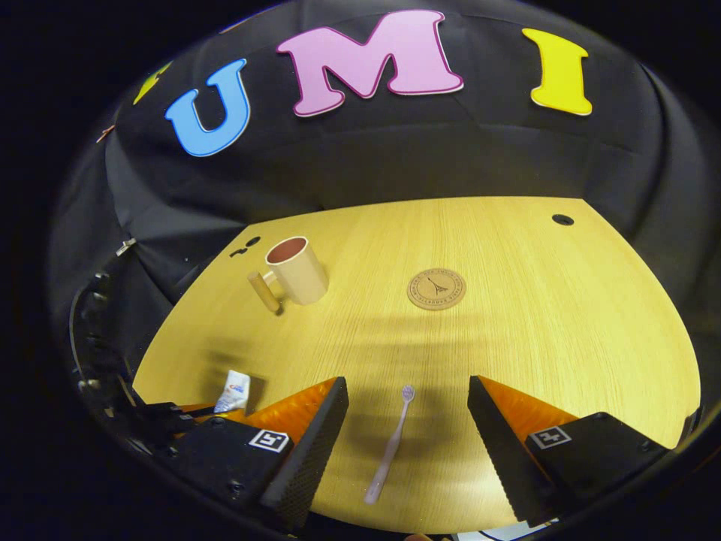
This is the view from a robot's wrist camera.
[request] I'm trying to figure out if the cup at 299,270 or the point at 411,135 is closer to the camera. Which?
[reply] cup at 299,270
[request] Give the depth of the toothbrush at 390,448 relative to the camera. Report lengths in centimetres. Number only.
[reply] 18.7
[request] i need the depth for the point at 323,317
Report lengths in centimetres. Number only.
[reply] 37.7
